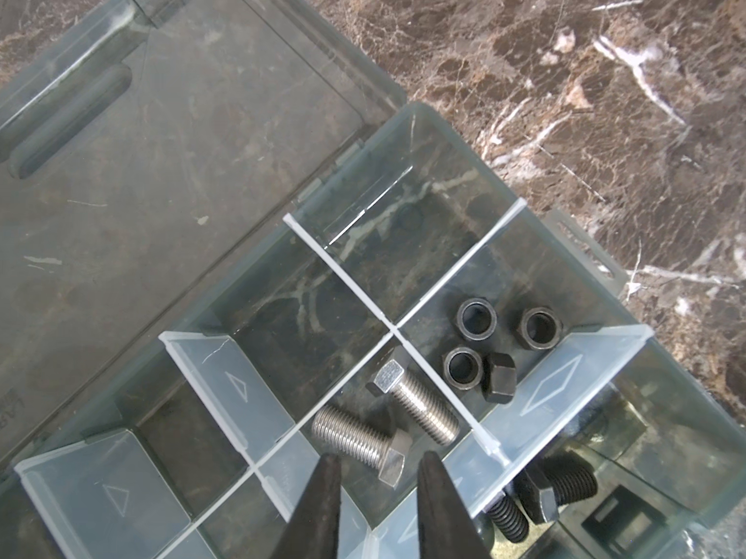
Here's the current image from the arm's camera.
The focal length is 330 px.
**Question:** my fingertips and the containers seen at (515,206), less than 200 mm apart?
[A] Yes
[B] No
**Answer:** A

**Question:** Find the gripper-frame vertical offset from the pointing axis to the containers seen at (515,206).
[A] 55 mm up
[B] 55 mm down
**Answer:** A

